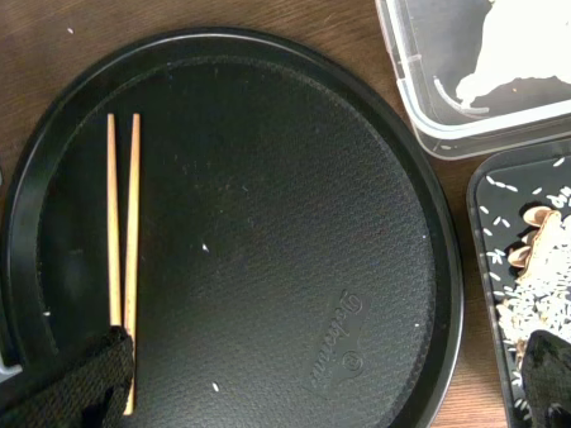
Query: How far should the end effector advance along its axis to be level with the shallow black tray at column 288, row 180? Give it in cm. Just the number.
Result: 19.8
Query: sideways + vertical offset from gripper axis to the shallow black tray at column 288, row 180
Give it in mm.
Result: 28 to the left and 38 down
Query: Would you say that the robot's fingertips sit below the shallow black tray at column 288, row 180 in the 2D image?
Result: yes
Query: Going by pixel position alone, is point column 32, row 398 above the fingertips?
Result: no
